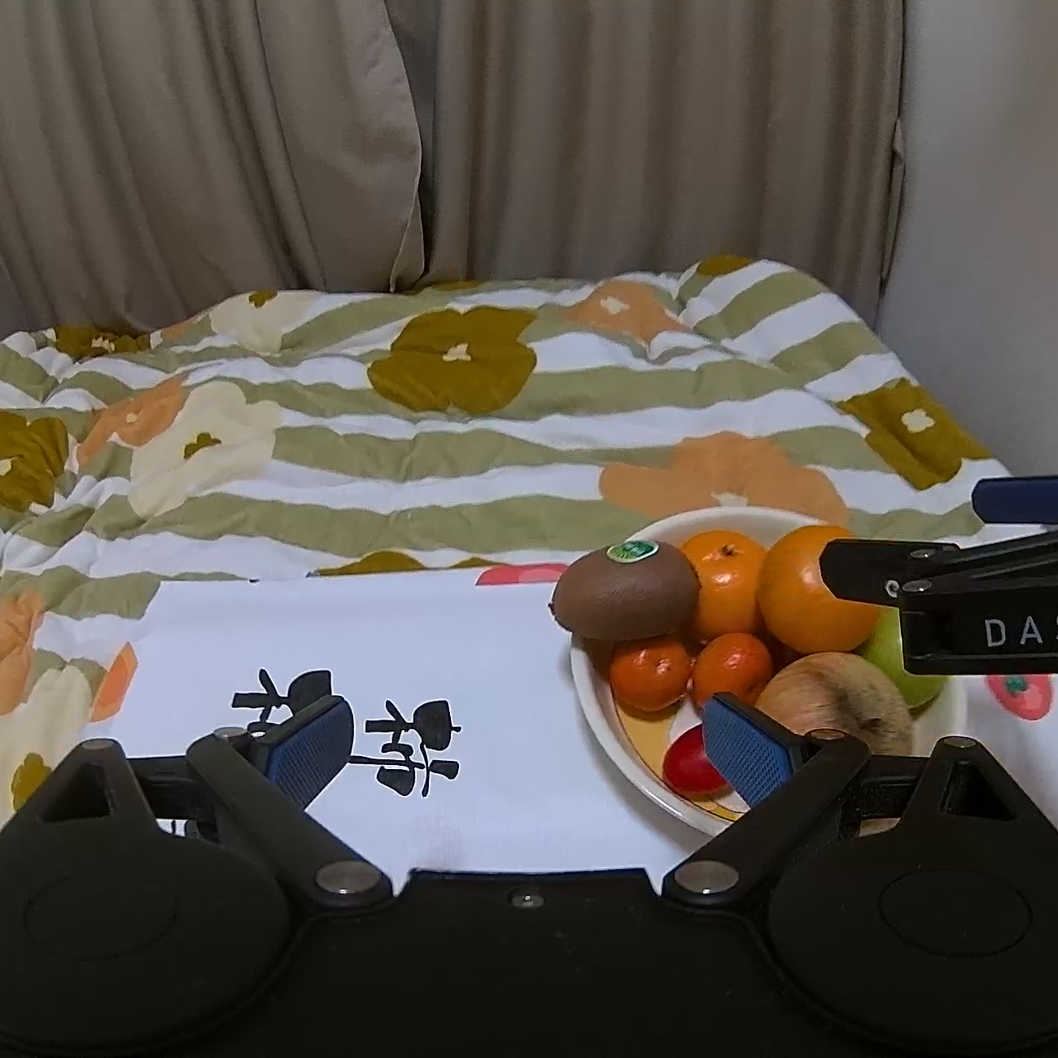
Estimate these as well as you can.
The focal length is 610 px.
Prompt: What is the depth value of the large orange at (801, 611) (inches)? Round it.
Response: 9 inches.

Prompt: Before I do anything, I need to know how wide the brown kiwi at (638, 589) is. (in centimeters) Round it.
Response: 4 centimeters.

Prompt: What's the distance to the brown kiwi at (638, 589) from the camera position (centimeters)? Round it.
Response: 25 centimeters.

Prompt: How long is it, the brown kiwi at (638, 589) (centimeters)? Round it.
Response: 7 centimeters.

